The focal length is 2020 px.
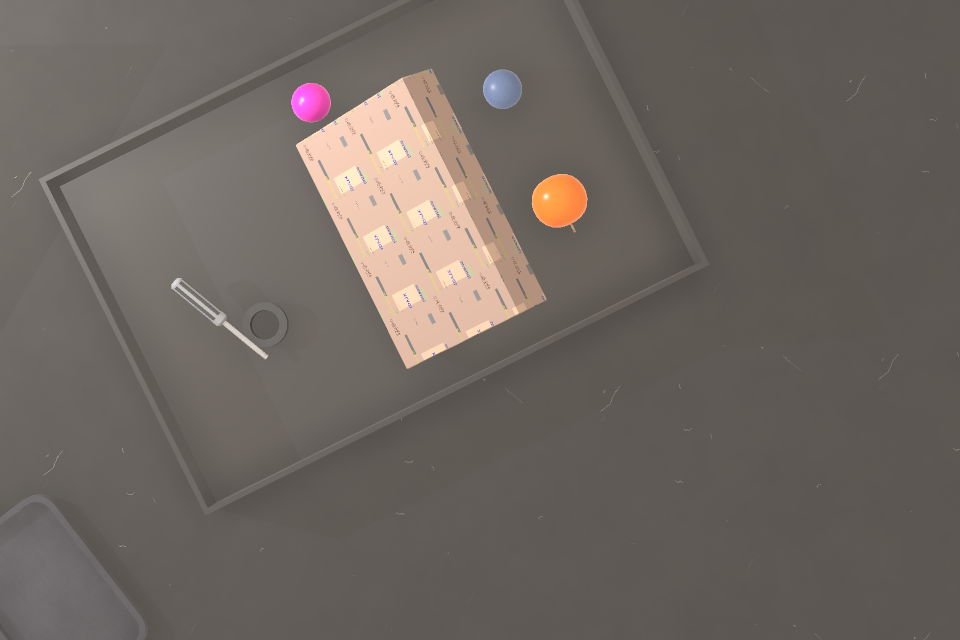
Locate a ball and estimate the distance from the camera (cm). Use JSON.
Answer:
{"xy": [502, 89], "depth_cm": 217.9}

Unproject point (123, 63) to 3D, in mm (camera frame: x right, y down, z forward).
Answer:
(-393, -283, 2224)

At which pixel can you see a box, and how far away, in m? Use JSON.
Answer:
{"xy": [420, 218], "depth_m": 2.110}

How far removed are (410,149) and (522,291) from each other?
188 millimetres

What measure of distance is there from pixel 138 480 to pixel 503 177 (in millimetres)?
523

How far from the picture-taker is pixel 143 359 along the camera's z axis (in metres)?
2.207

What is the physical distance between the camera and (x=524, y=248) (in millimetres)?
2221

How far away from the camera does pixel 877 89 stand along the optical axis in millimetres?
2226

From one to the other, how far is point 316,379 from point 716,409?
1.451ft

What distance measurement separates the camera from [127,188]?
2220mm

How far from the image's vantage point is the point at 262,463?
2.220m

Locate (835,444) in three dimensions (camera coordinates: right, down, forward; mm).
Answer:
(392, 137, 2225)

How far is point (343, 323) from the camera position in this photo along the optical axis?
2.221 m

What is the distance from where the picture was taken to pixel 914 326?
2.225m

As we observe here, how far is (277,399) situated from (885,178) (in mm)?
713

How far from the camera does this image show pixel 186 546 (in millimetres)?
2222
